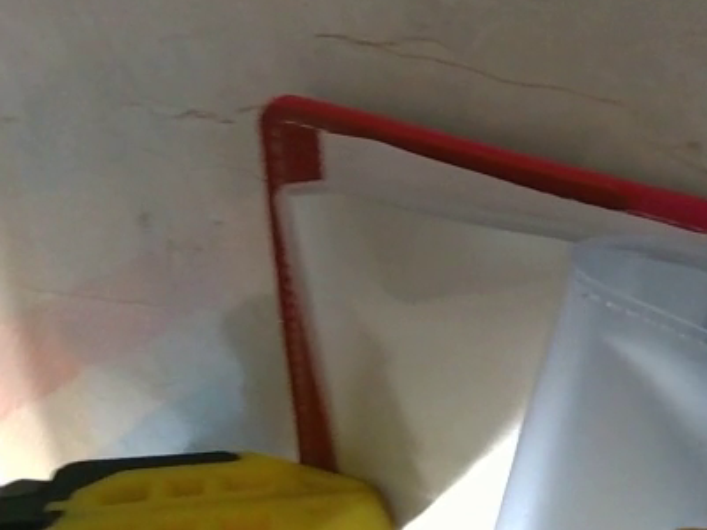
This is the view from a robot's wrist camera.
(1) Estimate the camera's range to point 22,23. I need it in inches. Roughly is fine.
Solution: 6 in
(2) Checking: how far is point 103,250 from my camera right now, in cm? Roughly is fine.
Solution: 18 cm
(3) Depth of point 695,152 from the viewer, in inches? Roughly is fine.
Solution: 3 in
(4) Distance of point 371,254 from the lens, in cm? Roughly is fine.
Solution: 12 cm
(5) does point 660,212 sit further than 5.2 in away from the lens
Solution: No
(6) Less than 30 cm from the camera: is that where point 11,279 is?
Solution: Yes
